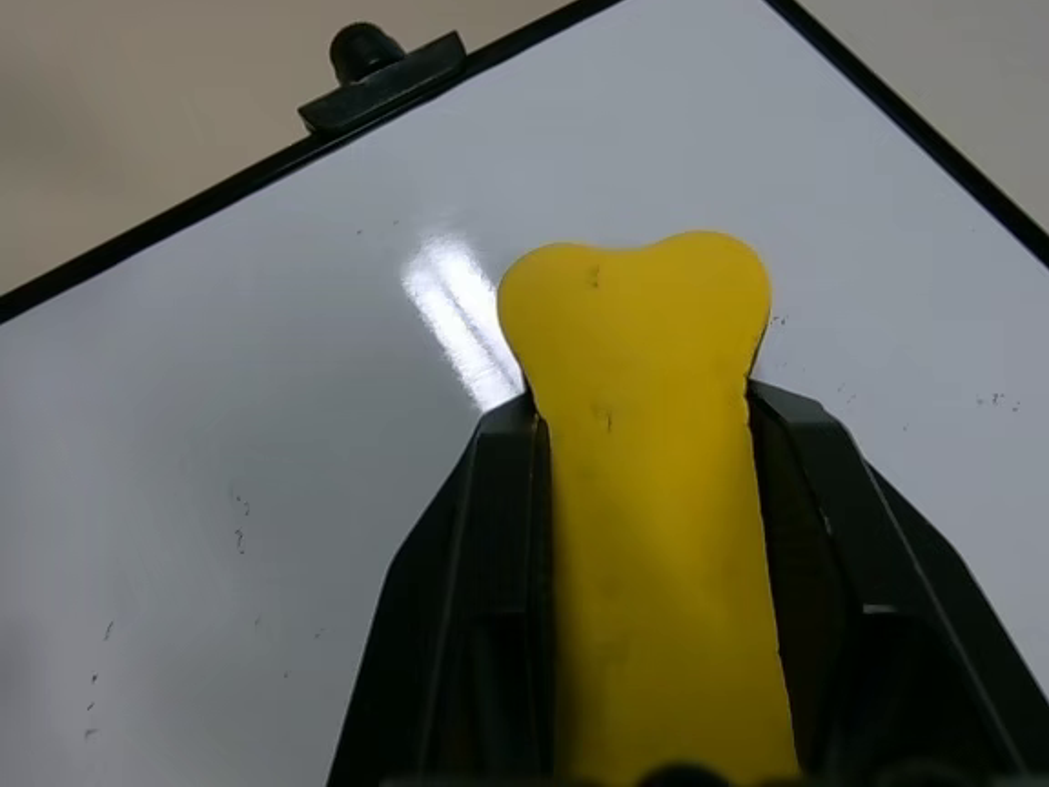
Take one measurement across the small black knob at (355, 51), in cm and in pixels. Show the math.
Actual span ~ 1.1 cm
Opposite edges: (332, 63), (387, 36)
Span in the image = sqrt((387 - 332)**2 + (63 - 36)**2) = 61 px
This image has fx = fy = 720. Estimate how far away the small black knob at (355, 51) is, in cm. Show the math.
Depth = focal length * actual span / span in the image = 720 * 1.1 / 61 = 13.0 cm
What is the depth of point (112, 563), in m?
0.099
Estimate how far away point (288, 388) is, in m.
0.108
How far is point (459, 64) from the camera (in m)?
0.128
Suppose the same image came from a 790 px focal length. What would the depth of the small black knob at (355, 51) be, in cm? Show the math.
Depth = focal length * actual span / span in the image = 790 * 1.1 / 61 = 14.2 cm
